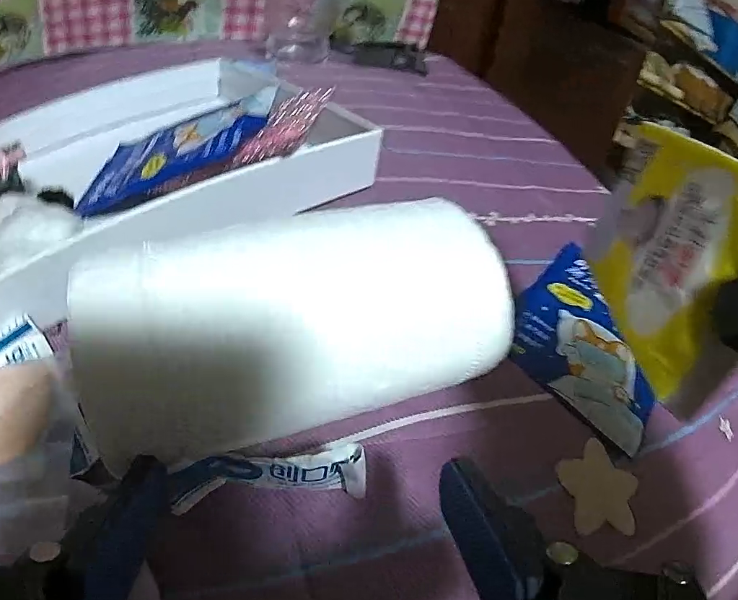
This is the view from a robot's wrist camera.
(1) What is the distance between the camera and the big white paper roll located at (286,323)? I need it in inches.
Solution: 4.7
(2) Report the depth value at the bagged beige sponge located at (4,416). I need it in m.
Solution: 0.116
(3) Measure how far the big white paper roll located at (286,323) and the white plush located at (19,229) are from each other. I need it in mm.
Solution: 130
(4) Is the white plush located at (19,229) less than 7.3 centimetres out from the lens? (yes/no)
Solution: No.
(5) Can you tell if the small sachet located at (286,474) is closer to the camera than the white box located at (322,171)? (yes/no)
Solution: Yes.
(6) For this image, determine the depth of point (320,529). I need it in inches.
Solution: 5.1
